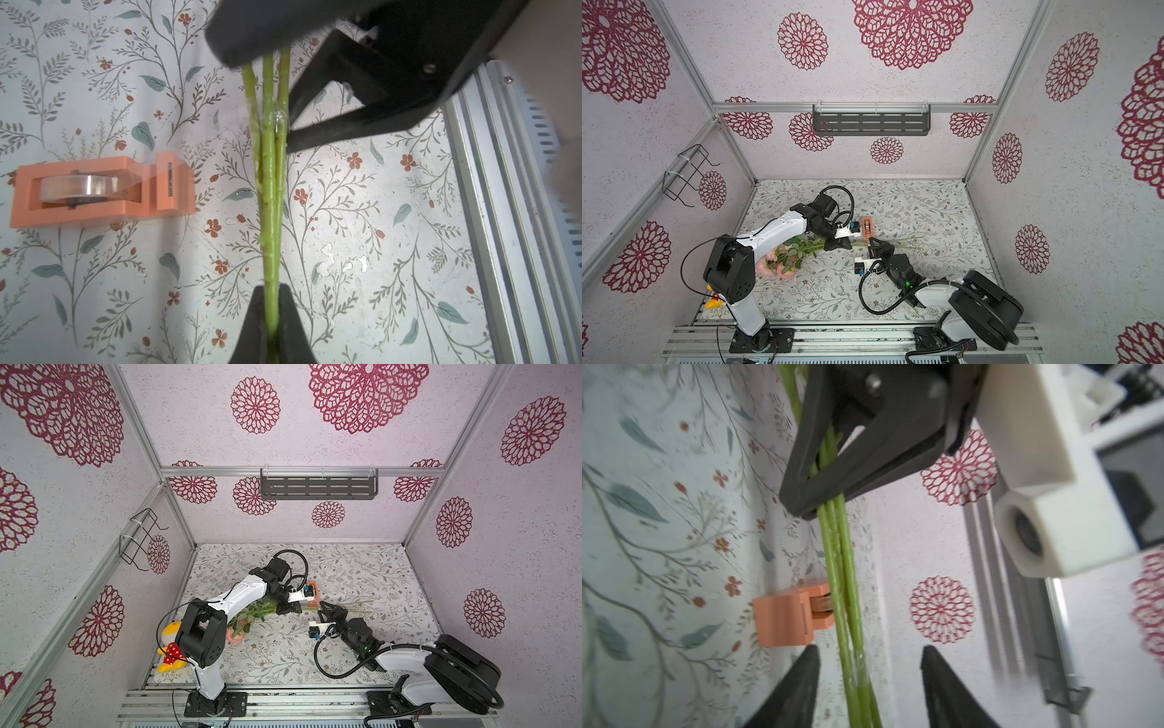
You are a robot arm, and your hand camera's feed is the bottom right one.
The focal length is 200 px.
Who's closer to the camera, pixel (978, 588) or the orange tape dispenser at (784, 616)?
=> The orange tape dispenser at (784, 616)
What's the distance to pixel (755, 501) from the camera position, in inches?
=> ~8.7 inches
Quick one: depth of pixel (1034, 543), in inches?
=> ~2.9 inches
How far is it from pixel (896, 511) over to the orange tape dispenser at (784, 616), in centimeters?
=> ~48.6 centimeters
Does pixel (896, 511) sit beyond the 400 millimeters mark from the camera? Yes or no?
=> Yes
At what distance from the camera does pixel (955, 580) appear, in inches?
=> ~22.1 inches
